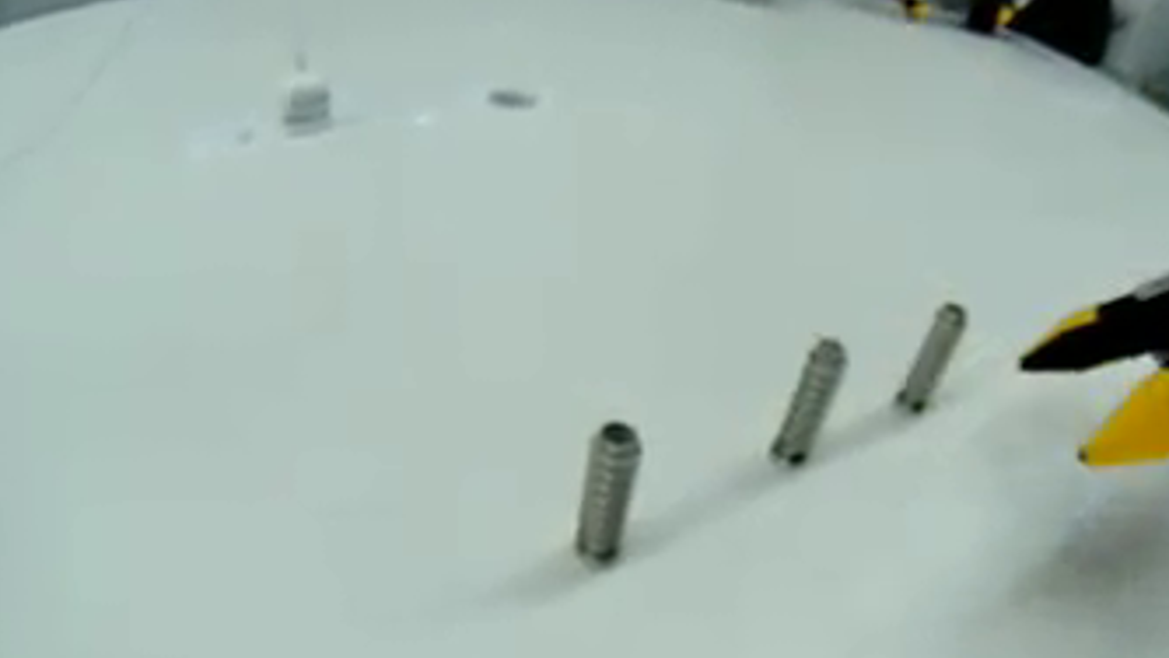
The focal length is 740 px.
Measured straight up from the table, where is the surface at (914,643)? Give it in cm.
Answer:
~0.0 cm
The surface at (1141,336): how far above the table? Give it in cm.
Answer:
~8.4 cm
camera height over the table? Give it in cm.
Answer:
~21.3 cm
